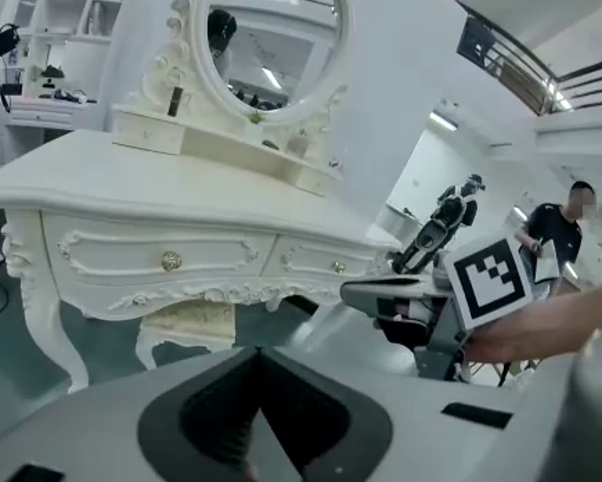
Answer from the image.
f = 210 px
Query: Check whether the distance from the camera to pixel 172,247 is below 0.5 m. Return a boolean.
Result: True
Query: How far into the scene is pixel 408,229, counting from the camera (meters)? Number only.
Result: 3.315
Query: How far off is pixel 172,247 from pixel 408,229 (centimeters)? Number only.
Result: 361.6
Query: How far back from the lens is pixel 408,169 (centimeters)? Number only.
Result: 335.2
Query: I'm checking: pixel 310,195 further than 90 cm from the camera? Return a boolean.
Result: False
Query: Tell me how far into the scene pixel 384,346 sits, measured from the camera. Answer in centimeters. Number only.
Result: 147.8
